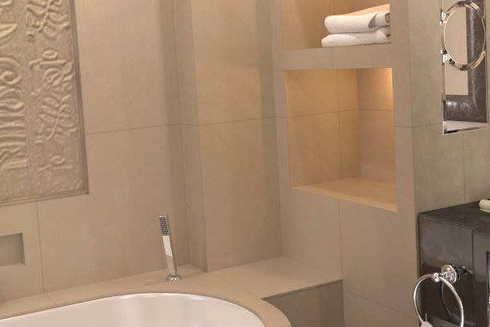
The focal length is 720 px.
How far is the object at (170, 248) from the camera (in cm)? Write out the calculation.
Opposite edges: (165, 215), (174, 281)
True size ≈ 26.0 cm
Apparent size = sqrt((174 - 165)^2 + (281 - 215)^2) = 67 px
Distance = focal length * true size / apparent size = 720 * 26.0 / 67 = 279.4 cm
